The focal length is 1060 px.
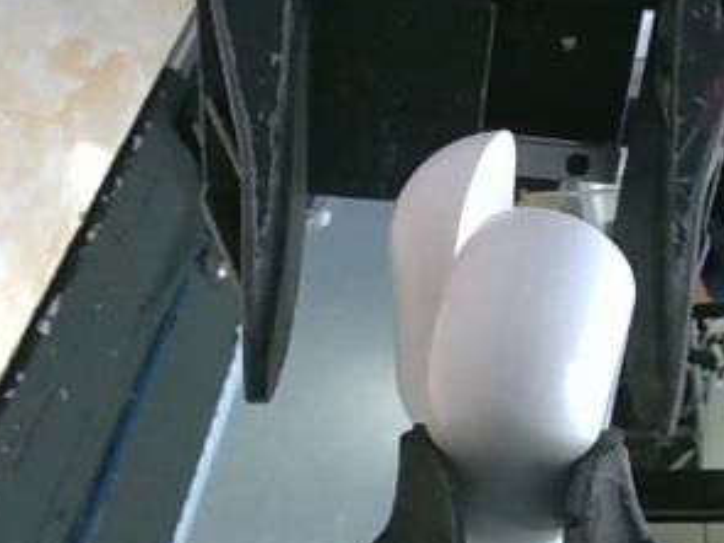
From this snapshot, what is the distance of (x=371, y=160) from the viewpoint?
240mm

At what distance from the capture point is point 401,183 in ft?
0.794

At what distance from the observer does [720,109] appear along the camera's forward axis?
0.189m

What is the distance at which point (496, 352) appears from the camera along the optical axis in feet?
0.406

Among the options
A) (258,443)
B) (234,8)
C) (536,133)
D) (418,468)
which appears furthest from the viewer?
(258,443)

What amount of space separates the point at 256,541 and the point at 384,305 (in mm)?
248

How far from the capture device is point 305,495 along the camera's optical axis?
0.594 metres

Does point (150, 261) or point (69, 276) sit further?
point (150, 261)

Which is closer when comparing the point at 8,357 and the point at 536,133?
the point at 536,133

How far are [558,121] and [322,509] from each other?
0.423 m

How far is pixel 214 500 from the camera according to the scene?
495 mm

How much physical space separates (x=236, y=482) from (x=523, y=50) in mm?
336

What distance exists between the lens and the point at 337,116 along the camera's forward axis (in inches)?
9.28

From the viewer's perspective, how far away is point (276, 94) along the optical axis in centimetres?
19.1

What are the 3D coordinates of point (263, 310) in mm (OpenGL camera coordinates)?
(-16, -7, -184)

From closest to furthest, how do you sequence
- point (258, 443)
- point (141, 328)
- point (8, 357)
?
point (8, 357)
point (141, 328)
point (258, 443)

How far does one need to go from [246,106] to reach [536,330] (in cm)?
8.5

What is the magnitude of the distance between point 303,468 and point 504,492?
0.483m

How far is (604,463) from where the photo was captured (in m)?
0.123

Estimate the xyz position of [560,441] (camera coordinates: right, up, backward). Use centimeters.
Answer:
(2.4, -2.0, -12.4)

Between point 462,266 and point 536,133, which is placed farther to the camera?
point 536,133

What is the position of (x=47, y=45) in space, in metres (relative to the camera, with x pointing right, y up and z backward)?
(-0.111, 0.081, -0.409)

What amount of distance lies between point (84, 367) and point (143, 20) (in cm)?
15.3
